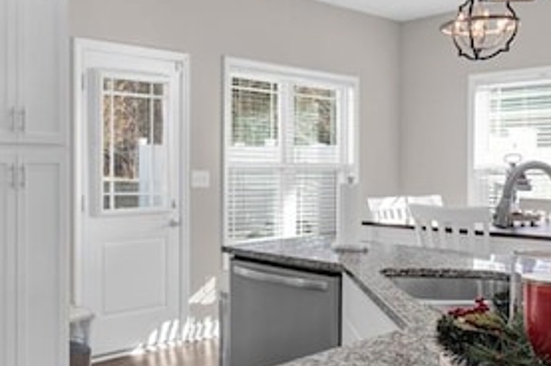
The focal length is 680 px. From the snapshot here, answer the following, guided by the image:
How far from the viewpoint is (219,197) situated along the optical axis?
515 cm

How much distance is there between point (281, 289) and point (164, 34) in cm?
257

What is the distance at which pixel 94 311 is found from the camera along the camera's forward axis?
14.2 feet

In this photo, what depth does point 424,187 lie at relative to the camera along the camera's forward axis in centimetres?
676

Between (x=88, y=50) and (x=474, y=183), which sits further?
(x=474, y=183)

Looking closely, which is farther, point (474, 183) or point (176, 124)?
point (474, 183)

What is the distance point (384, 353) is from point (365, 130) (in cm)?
524

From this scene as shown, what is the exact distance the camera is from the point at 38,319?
10.9 ft

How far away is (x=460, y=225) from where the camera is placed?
3.78 metres

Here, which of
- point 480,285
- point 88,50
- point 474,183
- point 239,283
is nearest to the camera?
point 480,285

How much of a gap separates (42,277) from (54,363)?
1.52 ft

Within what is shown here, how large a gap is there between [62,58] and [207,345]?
243 centimetres

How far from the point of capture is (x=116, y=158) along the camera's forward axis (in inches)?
176

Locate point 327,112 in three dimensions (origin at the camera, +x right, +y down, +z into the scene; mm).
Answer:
(430, -622, 6171)

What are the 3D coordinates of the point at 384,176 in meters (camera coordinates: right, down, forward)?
(1.01, -0.06, 6.74)

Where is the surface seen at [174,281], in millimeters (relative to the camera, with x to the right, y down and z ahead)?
(-745, 716, 4828)

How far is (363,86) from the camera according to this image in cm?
645

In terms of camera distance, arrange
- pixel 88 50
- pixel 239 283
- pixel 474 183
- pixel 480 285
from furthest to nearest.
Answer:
1. pixel 474 183
2. pixel 88 50
3. pixel 239 283
4. pixel 480 285

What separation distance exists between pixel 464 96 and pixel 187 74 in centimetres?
282

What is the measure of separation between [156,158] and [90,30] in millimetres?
987

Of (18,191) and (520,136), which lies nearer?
(18,191)

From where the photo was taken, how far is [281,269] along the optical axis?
2.79m

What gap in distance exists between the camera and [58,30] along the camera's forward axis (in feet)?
11.2
